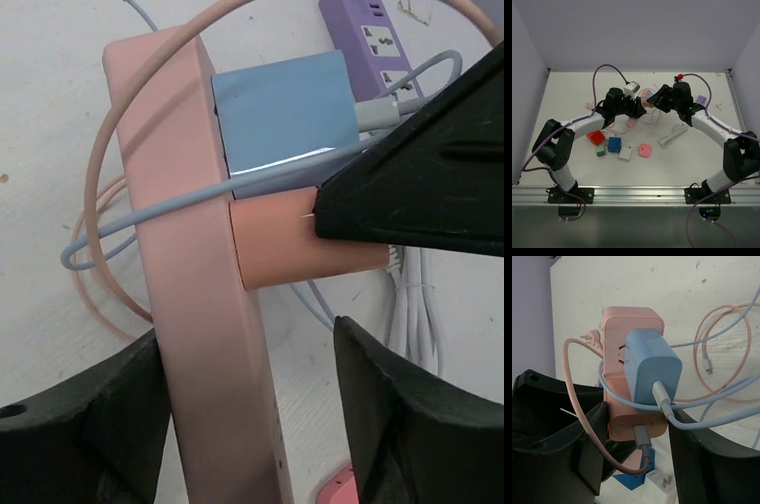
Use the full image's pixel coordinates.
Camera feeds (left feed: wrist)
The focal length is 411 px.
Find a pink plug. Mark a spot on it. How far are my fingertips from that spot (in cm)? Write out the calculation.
Where the fingertips would meet: pixel (259, 322), depth ≈ 14.8 cm
Pink plug: pixel (275, 247), depth ≈ 11.2 cm
Ahead = object depth - fingertip depth = 11.2 - 14.8 = -3.6 cm
Right of the fingertips ≈ 0.6 cm
Down from the fingertips ≈ -2.7 cm
Straight-line distance = √(ahead² + right² + down²) = √((-3.6)² + 0.6² + (-2.7)²) = 4.5 cm
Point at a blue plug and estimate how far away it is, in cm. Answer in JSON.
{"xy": [280, 110], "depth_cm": 12.1}
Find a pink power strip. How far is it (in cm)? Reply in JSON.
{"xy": [175, 189], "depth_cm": 11.1}
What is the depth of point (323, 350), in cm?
29.7
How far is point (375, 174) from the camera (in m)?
0.100
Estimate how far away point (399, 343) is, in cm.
29.1
